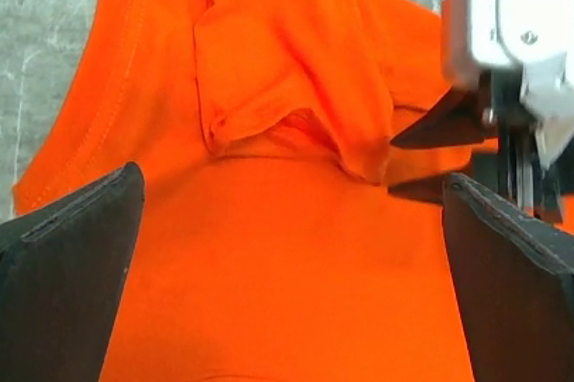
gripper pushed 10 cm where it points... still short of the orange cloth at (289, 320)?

No

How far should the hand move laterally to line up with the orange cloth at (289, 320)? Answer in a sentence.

Lining my fingers up with the orange cloth at (289, 320) takes a sideways move of 1.0 cm to the left.

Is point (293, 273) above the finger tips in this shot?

No.

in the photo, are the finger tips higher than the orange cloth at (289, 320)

Yes.

